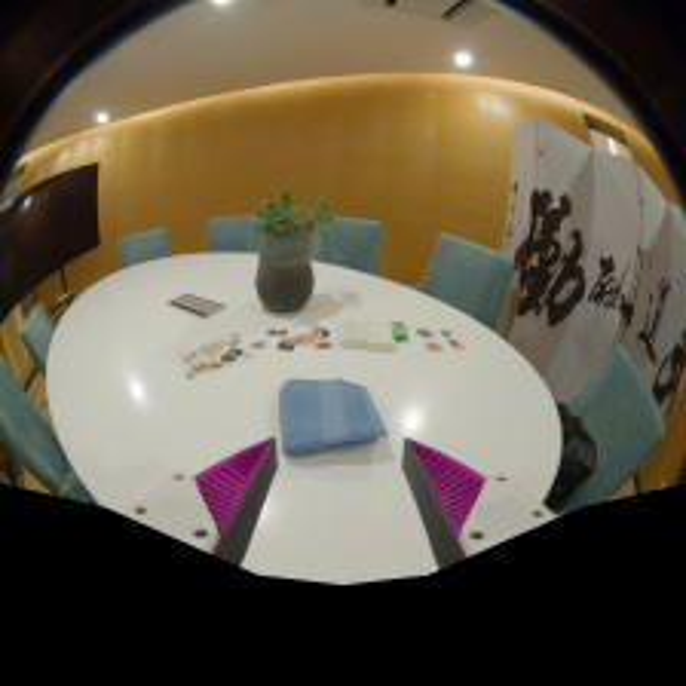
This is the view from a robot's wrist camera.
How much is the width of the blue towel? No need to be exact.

0.18 m

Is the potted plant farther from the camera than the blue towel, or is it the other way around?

the potted plant

